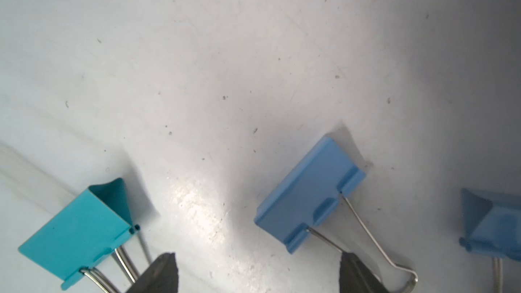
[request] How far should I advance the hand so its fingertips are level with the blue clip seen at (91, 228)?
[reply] 0.026 m
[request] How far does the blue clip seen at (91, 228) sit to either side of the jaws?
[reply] 0.085 m left
